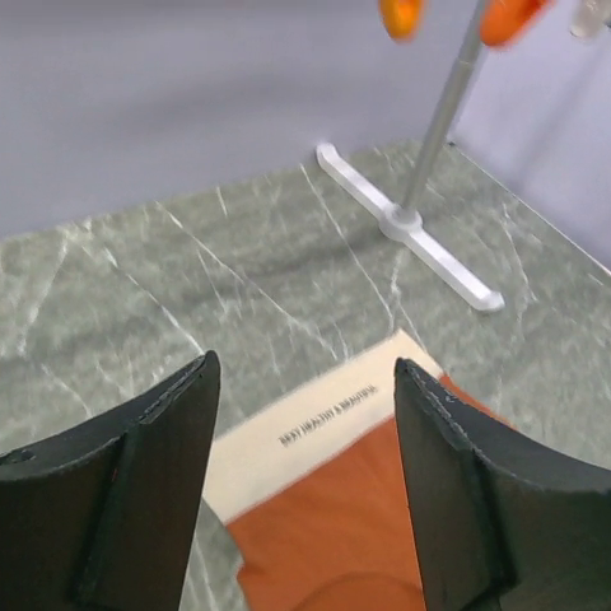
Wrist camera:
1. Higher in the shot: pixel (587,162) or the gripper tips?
In the shot, pixel (587,162) appears higher than the gripper tips.
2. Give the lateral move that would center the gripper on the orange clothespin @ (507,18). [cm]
Something like 7.7 cm right.
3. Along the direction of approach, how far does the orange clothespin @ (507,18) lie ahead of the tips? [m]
Estimated 0.135 m.
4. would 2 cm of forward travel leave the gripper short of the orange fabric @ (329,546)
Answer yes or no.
Yes.
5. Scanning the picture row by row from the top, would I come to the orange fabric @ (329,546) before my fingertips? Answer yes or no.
No.
